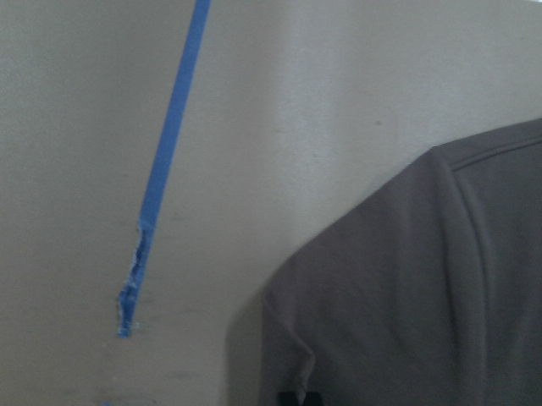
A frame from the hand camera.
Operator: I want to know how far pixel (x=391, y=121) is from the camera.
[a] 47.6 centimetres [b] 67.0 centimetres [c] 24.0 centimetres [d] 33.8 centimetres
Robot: c
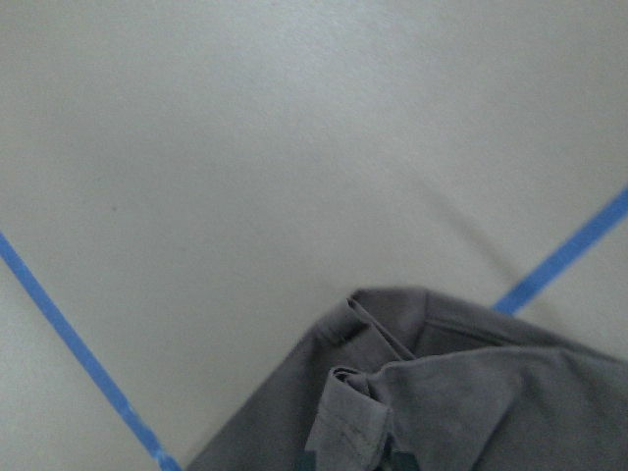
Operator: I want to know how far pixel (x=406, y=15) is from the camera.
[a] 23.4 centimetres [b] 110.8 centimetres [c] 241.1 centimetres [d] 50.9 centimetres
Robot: a
